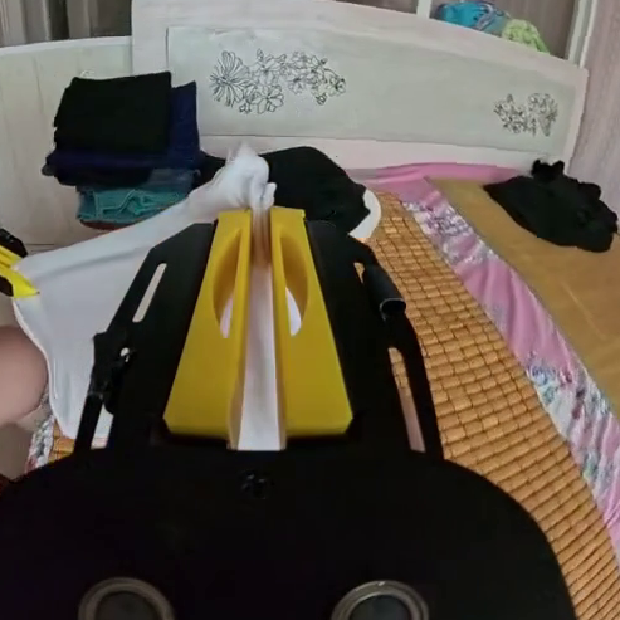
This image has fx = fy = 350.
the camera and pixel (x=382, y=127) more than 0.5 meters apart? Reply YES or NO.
YES.
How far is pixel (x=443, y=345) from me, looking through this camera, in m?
0.690 meters.
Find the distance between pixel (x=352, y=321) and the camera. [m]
0.083 meters.
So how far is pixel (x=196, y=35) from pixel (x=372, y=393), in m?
1.035 meters.
